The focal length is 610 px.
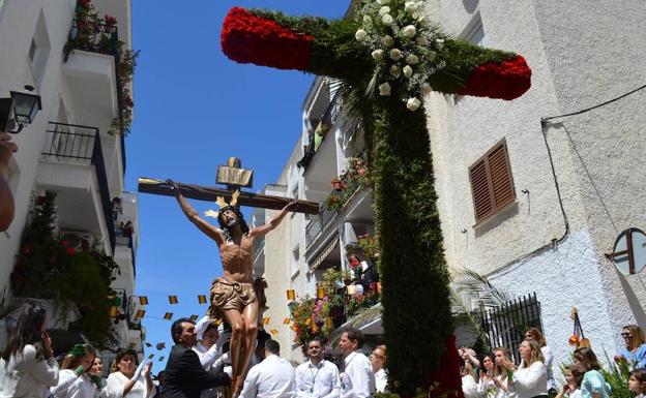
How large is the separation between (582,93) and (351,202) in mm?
8466

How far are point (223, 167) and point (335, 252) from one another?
12918 millimetres

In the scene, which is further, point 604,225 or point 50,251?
point 50,251

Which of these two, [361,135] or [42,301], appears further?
[42,301]

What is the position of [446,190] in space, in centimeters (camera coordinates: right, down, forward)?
(284, -19, 1398)

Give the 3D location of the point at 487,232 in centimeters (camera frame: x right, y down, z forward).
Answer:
(332, 67, 1233)

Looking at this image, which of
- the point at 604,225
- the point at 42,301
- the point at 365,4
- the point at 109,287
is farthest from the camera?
the point at 109,287

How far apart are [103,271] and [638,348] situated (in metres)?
10.8

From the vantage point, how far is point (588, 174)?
1019 cm

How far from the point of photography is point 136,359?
7516 millimetres

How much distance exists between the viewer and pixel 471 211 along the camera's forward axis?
1305cm

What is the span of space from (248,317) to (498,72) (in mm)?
3976

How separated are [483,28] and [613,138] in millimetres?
3967

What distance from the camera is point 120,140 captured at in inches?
790

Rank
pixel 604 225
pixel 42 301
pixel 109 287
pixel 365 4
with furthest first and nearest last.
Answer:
pixel 109 287, pixel 42 301, pixel 604 225, pixel 365 4

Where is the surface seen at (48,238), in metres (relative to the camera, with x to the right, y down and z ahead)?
(-5.54, 0.79, 12.30)

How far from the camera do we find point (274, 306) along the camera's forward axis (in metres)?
29.8

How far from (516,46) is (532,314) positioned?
17.2 ft

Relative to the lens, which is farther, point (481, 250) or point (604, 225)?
point (481, 250)

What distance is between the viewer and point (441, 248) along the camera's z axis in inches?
227

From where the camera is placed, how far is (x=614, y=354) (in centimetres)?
888

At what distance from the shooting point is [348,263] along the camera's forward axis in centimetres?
1859

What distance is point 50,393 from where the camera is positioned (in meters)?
5.96
